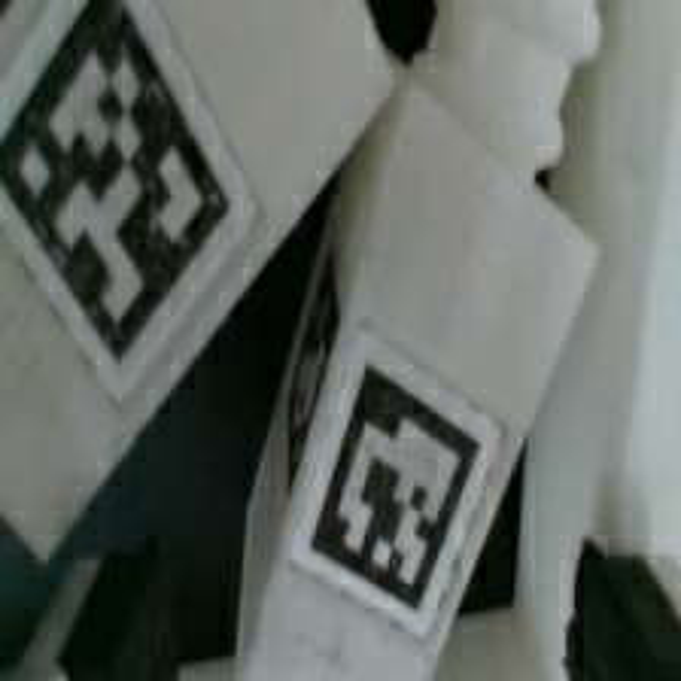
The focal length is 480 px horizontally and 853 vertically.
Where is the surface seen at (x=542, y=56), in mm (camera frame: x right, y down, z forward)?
(27, -21, 66)

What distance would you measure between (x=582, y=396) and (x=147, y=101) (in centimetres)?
7.6

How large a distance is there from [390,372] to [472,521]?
20 millimetres

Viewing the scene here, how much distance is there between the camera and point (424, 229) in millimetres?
64

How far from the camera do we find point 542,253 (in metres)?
0.066

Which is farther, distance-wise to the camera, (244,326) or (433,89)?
(244,326)

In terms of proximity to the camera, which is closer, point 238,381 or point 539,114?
point 539,114

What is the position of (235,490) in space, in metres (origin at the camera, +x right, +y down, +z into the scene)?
(-0.023, 0.019, 0.102)

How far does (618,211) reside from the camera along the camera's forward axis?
0.245 feet

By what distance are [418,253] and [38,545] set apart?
0.188 ft

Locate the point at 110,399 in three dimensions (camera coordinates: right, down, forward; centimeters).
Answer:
(-3.1, 0.5, 6.4)

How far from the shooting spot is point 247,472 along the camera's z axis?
0.101m

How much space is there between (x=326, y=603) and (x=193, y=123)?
0.045 metres

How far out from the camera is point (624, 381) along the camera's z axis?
7.6 cm

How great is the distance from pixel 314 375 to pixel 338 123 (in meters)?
0.025

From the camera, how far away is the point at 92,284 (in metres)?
0.060

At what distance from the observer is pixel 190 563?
10.5 centimetres

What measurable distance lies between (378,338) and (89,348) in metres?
0.038

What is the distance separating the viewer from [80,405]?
6.3cm

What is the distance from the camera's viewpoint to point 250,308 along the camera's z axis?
93mm

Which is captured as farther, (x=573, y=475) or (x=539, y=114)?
(x=573, y=475)
